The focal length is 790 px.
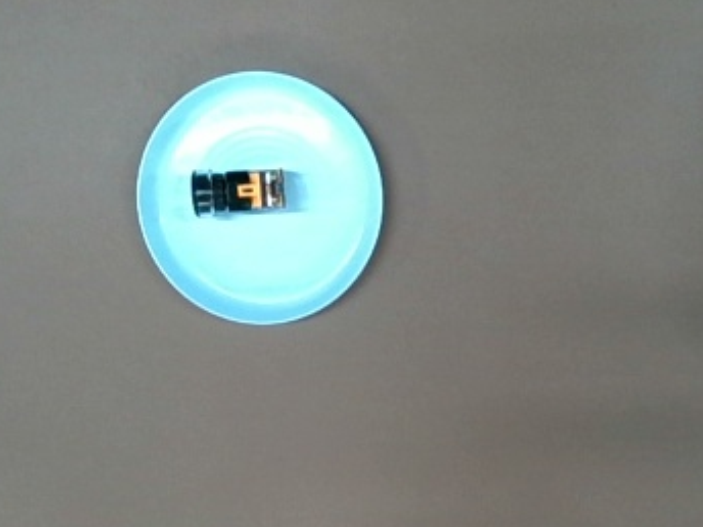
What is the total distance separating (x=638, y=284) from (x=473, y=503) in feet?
0.707

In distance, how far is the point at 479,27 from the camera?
0.589m

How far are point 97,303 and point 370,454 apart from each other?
0.250 metres

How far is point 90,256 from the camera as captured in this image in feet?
2.071

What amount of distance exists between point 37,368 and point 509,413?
38.3 cm

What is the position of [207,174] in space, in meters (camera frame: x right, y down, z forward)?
(-0.104, -0.063, 0.588)

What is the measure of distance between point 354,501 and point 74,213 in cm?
31.9

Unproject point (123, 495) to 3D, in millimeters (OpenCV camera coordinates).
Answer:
(-191, 194, 649)

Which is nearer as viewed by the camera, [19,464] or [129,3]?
[129,3]

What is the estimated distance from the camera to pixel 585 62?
584 millimetres

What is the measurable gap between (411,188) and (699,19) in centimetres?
23.4

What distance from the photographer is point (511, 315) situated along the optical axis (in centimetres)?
60.6

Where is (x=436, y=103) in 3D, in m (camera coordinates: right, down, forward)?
(0.062, -0.116, 0.596)

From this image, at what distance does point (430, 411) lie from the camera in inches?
24.36

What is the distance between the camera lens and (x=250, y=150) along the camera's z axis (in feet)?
1.991

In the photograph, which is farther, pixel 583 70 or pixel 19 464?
pixel 19 464

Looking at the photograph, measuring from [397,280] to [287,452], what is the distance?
0.166 meters

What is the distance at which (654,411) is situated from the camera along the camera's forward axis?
0.602m

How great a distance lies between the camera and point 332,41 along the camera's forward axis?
1.966 ft

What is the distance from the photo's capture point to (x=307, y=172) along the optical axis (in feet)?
1.985
